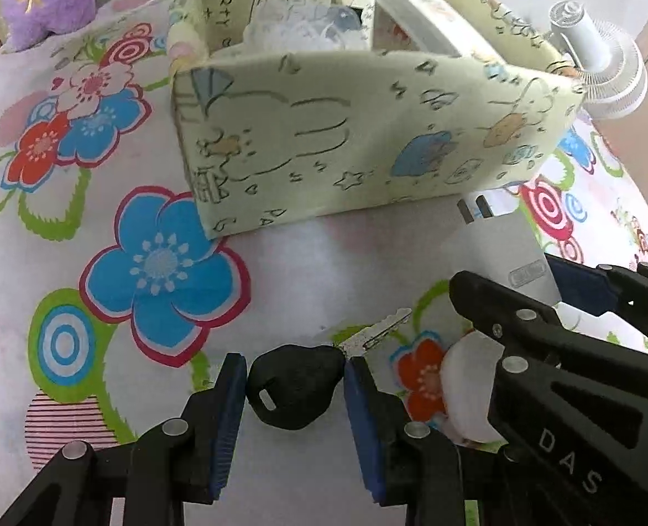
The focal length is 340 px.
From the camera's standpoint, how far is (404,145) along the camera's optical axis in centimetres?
12.7

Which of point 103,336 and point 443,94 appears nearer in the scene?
point 443,94

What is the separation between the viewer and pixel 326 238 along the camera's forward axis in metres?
0.170

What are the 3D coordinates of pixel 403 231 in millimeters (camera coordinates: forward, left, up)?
(180, -43, 17)

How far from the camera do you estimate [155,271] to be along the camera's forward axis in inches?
5.88

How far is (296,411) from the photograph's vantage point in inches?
4.40

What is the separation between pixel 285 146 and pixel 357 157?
3.1 centimetres

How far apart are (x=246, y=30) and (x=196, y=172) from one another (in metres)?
0.098

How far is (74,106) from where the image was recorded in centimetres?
18.5

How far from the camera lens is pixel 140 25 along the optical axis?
237mm

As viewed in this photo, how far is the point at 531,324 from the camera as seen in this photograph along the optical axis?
89 millimetres

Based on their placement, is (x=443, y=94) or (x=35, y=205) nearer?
(x=443, y=94)

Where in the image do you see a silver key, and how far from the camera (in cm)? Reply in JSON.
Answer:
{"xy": [297, 385], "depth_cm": 11.3}

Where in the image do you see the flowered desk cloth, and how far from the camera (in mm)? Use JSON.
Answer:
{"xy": [68, 233], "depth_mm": 148}

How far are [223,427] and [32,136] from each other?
25.4cm

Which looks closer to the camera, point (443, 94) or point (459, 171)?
point (443, 94)

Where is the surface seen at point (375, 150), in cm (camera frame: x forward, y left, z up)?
(12.5, -2.0, 4.3)

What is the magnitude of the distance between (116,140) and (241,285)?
0.428ft

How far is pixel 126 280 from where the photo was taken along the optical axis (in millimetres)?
145
